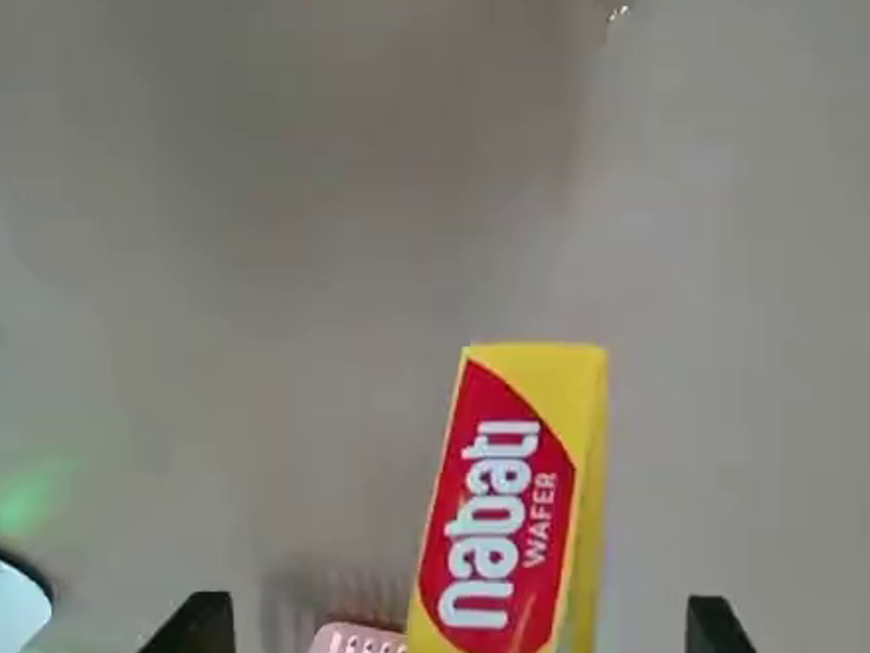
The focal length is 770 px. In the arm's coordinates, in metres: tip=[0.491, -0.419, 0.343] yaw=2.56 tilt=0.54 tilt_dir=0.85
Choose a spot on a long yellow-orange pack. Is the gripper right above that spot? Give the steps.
Long yellow-orange pack: at (505, 604)
Where the gripper would land: (547, 69)
Error right in the picture: about 0.006 m (as if seen from straight overhead; perspective puts the point's pixel left of the landing spot)
Error up in the picture: about -0.027 m
Picture right, in the arm's axes = (cos(yaw), sin(yaw)) = (cos(2.56), sin(2.56)) = (-0.836, 0.549)
Picture up, in the arm's axes = (-sin(yaw), cos(yaw)) = (-0.549, -0.836)
Move = error right * picture right + error up * picture up = 0.006 * (-0.836, 0.549) + (-0.027) * (-0.549, -0.836) = (0.010, 0.026) m
New position = tip + move = (0.491, -0.419) + (0.010, 0.026) = (0.501, -0.393) m
Length of the move = sqrt(0.010^2 + 0.026^2) = 0.028 m
Lined up (within 0.02 m)? 0.028 >= 0.02, so no
